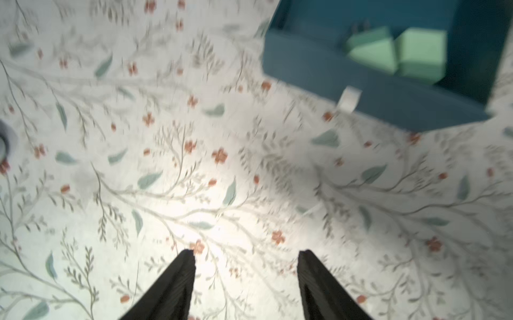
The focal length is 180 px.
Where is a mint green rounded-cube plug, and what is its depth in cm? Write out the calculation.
Location: (421, 44)
Edge pixels: (397, 55), (446, 56)
Apparent span = √((446 - 397)² + (56 - 55)²) = 49 px
Real span ≈ 4.6 cm
Depth = focal length · real span / apparent span = 180 · 4.6 / 49 = 16.9 cm
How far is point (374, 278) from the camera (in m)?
0.189
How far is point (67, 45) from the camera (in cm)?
22.3
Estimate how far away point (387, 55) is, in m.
0.180
